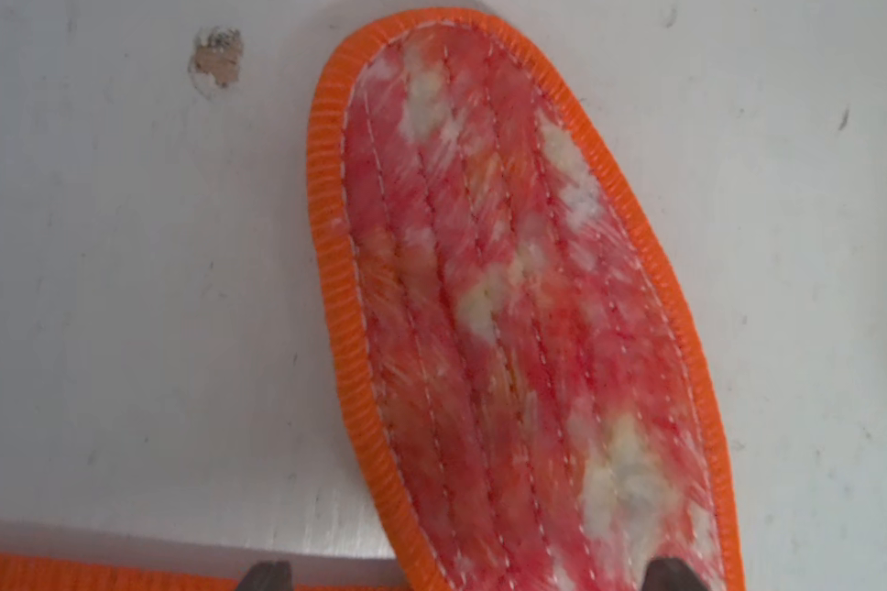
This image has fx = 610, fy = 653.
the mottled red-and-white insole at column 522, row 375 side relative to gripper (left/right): Right
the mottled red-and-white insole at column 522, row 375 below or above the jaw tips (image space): Above
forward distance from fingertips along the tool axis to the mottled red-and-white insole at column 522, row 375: 43 mm
